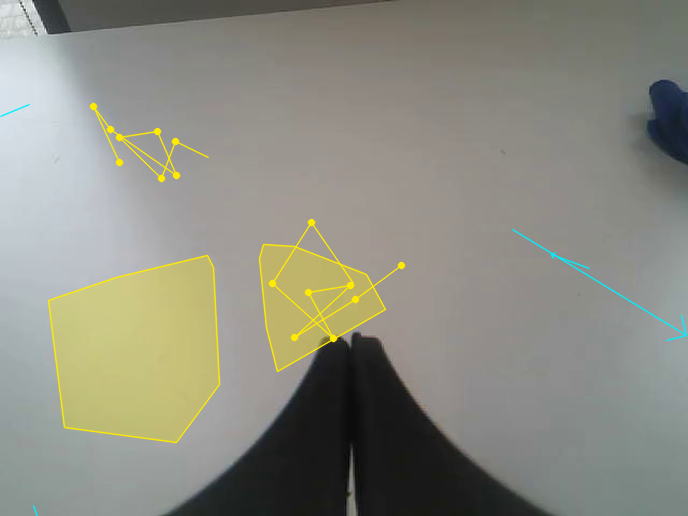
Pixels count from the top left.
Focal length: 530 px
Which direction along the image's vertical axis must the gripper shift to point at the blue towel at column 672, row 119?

up

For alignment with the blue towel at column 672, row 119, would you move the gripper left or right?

right

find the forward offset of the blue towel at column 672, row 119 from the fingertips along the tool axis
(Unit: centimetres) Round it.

28 centimetres

